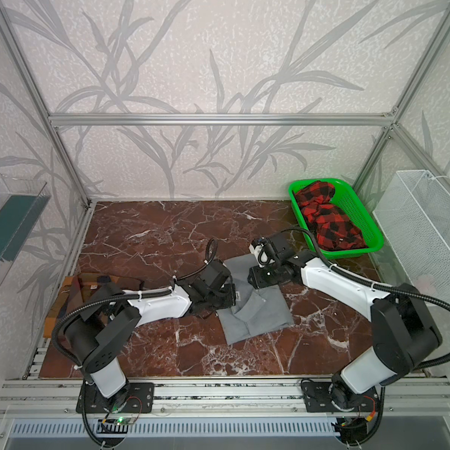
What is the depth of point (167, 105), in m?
0.956
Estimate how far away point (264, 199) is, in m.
1.278
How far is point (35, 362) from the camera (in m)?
0.844
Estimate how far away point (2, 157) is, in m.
0.788
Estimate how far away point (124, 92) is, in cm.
92.2
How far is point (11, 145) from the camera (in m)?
0.818
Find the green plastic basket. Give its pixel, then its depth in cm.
(346, 198), 117.7 cm
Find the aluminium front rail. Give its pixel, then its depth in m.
(172, 397), 0.767 m
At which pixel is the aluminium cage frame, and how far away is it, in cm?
(56, 120), 96.2 cm
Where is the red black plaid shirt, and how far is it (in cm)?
(331, 229), 106.2 cm
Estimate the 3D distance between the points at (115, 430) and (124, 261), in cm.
51.6
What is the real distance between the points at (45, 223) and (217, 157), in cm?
69.4
